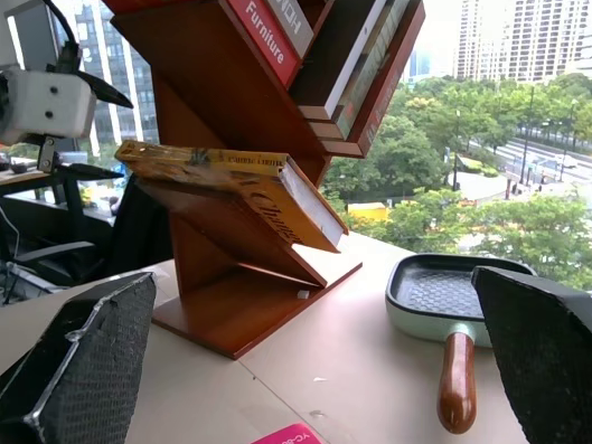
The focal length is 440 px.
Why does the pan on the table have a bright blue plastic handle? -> The pan's handle is actually brown and looks like wood.
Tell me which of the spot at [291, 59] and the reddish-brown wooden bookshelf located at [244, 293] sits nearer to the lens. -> The spot at [291, 59].
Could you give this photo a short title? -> Slanted bookshelf by a city window
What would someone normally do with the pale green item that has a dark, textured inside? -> Cook or fry food
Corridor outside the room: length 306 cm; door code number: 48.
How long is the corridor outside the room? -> The corridor outside the room is 306 cm long.
